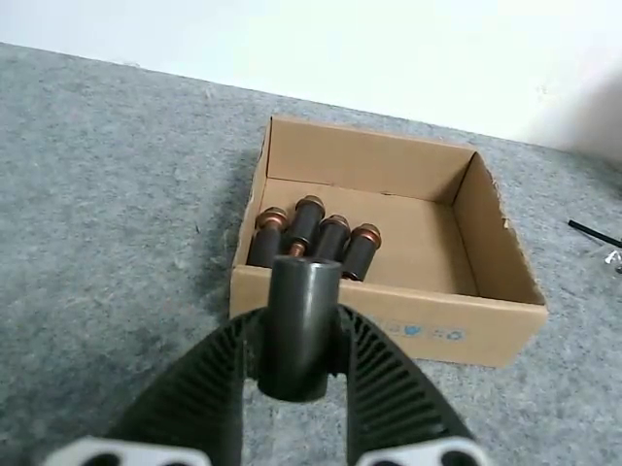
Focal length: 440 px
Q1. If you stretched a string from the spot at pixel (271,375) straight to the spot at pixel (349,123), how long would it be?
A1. 339 mm

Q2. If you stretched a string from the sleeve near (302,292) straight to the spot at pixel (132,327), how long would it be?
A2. 142 mm

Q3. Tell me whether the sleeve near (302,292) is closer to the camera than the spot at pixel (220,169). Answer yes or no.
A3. yes

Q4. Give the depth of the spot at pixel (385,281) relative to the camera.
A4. 273 mm

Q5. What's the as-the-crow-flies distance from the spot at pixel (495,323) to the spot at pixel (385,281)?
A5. 76 mm

